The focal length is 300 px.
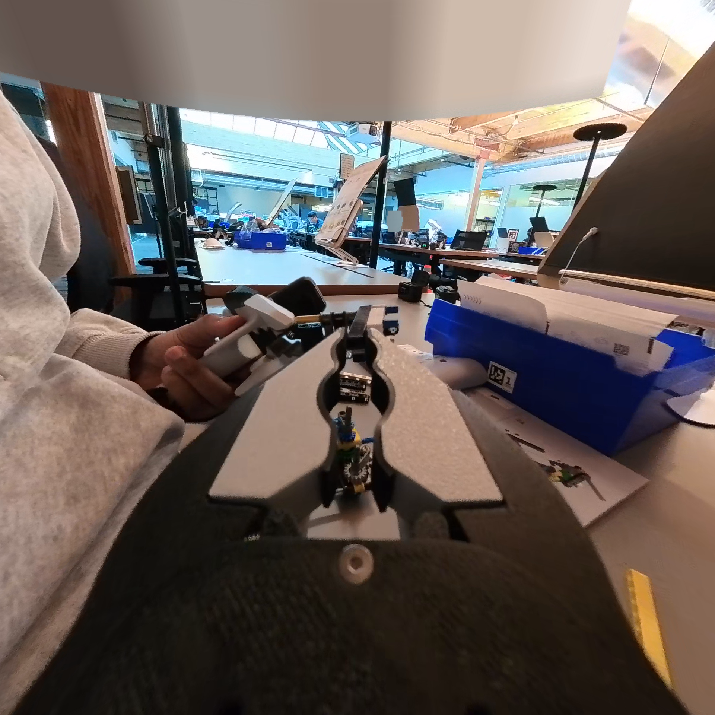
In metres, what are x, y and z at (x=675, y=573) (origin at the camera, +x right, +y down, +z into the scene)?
(0.206, 0.140, 0.194)

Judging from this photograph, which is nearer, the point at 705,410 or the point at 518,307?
the point at 518,307

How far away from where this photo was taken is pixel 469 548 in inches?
2.05

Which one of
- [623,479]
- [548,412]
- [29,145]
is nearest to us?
[29,145]

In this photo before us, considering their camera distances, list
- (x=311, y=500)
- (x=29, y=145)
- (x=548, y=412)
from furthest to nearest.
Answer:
1. (x=548, y=412)
2. (x=29, y=145)
3. (x=311, y=500)

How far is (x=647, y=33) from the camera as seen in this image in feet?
9.211

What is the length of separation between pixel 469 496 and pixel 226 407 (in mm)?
230

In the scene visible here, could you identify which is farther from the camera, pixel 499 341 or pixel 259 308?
pixel 499 341

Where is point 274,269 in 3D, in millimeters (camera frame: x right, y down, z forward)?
(-313, -332, 1130)

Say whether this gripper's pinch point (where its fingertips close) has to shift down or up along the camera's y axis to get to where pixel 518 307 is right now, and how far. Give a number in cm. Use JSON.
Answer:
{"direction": "up", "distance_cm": 4.3}

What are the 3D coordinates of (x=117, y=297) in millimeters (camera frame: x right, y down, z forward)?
(-1150, -286, 1437)

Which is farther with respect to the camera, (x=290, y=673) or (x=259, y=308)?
(x=259, y=308)

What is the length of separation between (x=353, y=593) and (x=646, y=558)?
269 millimetres

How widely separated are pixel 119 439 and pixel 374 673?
0.181 metres

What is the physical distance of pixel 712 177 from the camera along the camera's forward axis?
0.378 metres

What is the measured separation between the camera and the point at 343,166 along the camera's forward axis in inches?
172.43

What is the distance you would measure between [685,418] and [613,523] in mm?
271

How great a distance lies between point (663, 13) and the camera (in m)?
2.401

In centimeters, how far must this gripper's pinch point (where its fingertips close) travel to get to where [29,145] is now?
25.1

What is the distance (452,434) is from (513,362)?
33.1cm

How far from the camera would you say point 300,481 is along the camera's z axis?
67mm

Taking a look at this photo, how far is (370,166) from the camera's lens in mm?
1381

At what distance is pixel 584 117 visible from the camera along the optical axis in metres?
4.716

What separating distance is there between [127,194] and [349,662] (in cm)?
223.8

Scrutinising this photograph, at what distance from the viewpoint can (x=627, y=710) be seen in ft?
0.121

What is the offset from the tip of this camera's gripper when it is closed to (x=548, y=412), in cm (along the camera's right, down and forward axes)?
(21.6, 7.7, 18.7)

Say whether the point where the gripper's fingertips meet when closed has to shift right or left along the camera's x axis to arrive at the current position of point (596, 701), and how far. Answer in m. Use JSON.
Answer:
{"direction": "right", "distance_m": 0.030}
